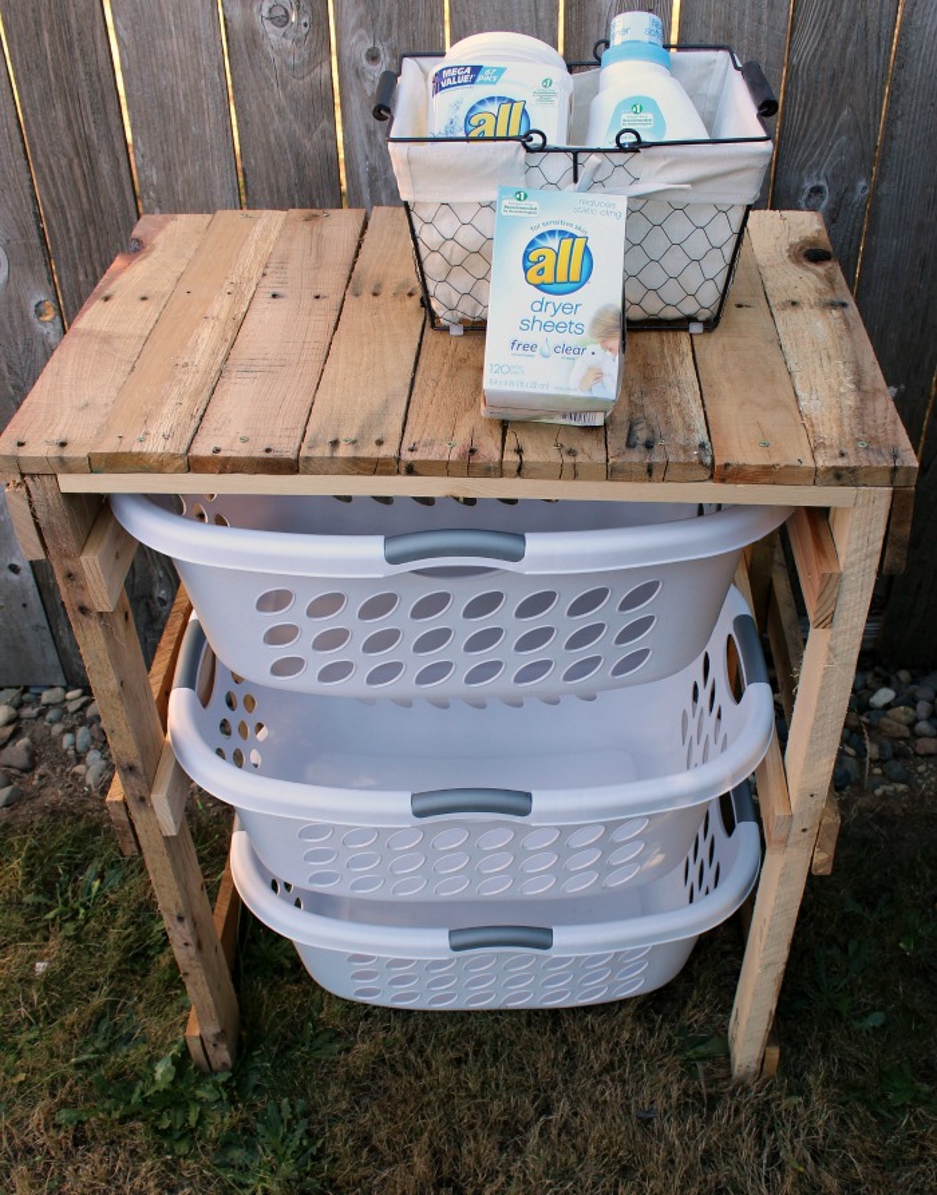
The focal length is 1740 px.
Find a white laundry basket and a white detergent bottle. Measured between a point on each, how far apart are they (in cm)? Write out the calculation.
White laundry basket: pixel (449, 590), depth ≈ 171.0 cm
White detergent bottle: pixel (640, 87), depth ≈ 164.2 cm
Gap across the image ≈ 50.9 cm
Depth gap = 171.0 - 164.2 = 6.8 cm
Distance = √(gap across the image² + depth gap²) = √(50.9² + 6.8²) = 51.4 cm
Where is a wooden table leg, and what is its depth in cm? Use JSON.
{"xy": [141, 766], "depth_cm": 179.3}
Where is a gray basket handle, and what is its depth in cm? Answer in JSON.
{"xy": [454, 545], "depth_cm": 160.0}
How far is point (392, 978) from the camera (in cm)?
204.5
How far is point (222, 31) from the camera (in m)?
2.029
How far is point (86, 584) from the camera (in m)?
1.663
